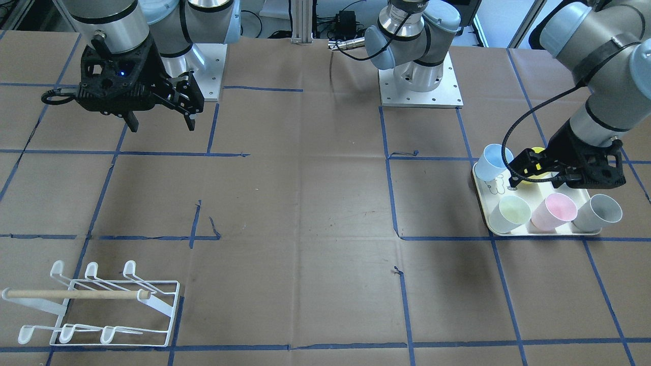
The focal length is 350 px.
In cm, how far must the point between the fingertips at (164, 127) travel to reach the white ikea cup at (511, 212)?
77.6
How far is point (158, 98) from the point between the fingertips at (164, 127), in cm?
8.7
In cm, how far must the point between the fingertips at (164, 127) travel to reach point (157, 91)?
9.2
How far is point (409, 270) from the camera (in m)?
0.83
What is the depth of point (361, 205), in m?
0.90
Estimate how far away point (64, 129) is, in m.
0.98
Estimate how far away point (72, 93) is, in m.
0.42
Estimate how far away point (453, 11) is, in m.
0.94
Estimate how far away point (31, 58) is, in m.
1.10
